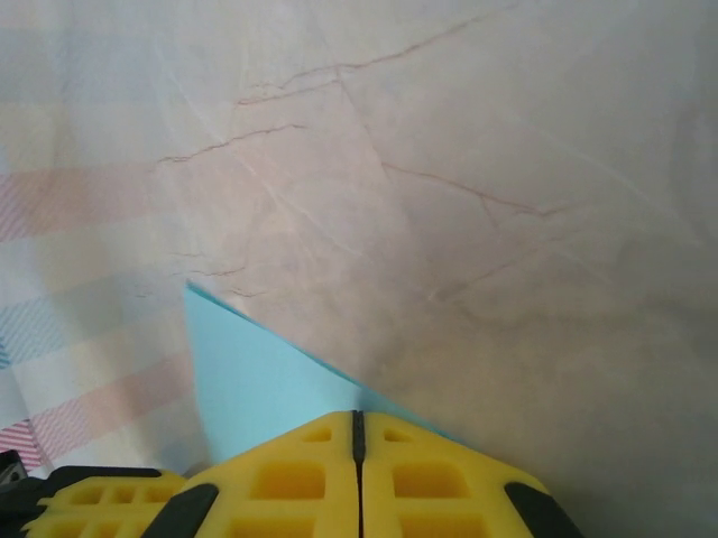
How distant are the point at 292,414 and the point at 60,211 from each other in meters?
0.168

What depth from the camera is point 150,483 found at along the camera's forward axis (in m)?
0.168

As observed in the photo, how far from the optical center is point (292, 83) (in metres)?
0.080

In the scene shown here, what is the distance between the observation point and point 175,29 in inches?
3.95

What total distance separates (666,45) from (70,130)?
18.9cm

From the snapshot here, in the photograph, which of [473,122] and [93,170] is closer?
[473,122]

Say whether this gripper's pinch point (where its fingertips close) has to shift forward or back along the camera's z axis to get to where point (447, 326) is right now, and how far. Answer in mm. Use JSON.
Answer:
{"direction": "back", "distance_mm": 22}

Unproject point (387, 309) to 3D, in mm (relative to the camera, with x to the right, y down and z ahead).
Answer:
(6, 7, 79)

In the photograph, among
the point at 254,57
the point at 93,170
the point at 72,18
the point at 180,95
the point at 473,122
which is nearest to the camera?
the point at 473,122

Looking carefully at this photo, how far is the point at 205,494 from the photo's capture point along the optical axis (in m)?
0.061

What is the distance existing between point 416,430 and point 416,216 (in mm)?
39

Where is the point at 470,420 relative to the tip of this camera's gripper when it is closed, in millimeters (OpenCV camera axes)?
(18, -10, -19)

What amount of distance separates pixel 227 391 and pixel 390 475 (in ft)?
0.274

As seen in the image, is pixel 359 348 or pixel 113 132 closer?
pixel 359 348

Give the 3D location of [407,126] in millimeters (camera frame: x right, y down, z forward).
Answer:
(8, -22, 66)

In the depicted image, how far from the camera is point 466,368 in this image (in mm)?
71

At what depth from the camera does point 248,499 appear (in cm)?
6.0

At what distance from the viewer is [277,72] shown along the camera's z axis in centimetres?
8.1

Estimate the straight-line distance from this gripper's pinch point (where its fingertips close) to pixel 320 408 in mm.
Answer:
14

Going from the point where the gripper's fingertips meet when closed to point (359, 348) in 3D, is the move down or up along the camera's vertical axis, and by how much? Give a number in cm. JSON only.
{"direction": "up", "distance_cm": 2.0}

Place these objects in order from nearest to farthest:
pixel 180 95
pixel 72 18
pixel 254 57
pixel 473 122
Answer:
pixel 473 122
pixel 254 57
pixel 180 95
pixel 72 18

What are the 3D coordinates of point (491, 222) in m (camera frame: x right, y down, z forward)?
(0.019, -0.007, 0.061)

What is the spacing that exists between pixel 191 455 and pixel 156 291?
7.2 centimetres

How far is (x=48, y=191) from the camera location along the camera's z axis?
8.26 inches

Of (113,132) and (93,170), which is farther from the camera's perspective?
(93,170)

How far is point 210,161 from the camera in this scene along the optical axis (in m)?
0.106

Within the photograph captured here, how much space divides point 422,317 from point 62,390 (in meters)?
0.378
